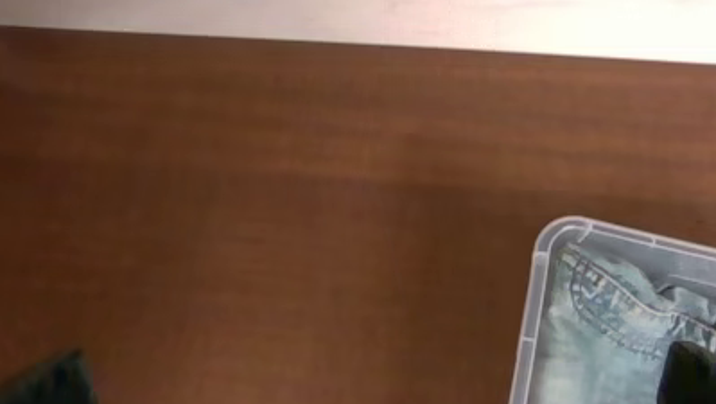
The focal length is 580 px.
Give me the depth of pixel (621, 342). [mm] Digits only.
455

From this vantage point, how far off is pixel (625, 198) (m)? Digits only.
0.524

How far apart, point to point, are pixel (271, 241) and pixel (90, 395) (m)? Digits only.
0.444

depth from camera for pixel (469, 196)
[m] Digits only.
0.539

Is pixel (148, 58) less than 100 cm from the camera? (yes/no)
Yes.

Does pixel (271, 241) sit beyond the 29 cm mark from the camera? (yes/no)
Yes.

